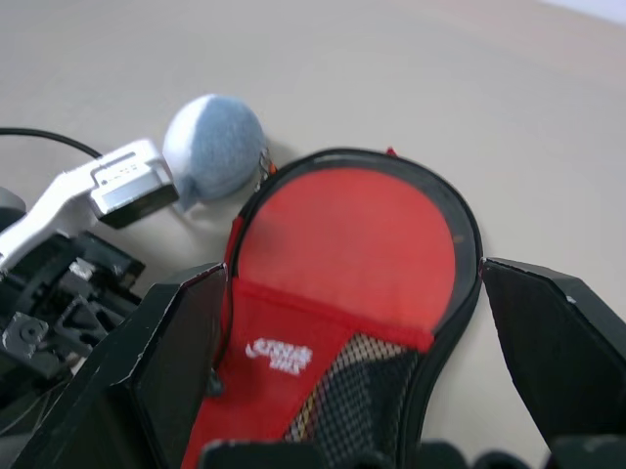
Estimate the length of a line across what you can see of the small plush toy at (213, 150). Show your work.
True span ≈ 6.9 cm
Opposite edges: (194, 100), (229, 193)
Span in the image = √((229 − 194)² + (193 − 100)²) = 99 px
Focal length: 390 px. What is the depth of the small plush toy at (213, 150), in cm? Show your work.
Depth = focal length × true span ÷ span in the image = 390 × 6.9 ÷ 99 = 27.2 cm
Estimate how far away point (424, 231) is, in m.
0.270
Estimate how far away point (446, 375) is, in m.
0.219
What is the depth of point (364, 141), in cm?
33.8
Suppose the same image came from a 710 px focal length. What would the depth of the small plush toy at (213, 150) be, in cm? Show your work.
Depth = focal length × true span ÷ span in the image = 710 × 6.9 ÷ 99 = 49.5 cm
